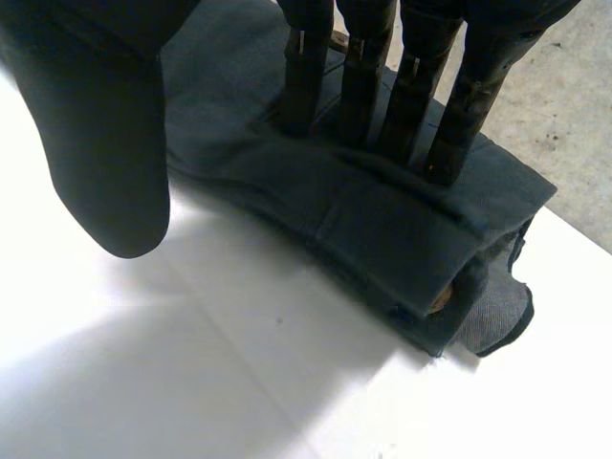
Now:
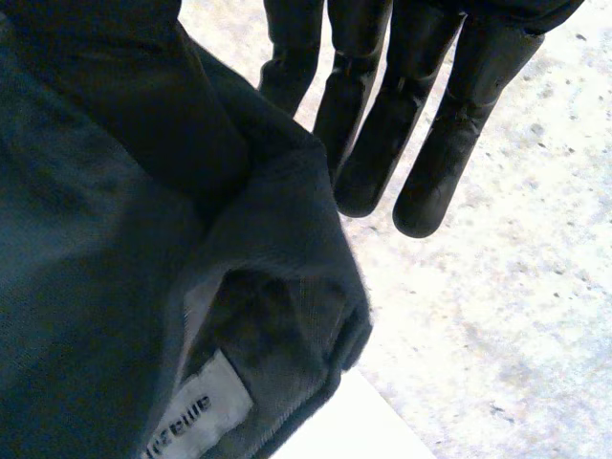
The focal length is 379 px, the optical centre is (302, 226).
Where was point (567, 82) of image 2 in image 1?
out of view
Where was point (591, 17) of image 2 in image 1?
out of view
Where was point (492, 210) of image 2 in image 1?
out of view
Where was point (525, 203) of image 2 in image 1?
out of view
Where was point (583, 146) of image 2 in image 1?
out of view
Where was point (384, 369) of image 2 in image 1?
[577, 198]
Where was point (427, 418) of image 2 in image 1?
out of view
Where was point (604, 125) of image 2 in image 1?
out of view
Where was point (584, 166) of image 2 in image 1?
out of view
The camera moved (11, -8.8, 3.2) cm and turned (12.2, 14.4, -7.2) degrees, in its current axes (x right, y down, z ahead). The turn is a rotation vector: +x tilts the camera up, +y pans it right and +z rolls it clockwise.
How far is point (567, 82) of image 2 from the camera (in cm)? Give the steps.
Same point in image 1: out of view, so can't triangulate
Estimated depth: about 46.2 cm
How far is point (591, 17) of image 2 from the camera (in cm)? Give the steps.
Same point in image 1: out of view, so can't triangulate
Estimated depth: about 45.6 cm
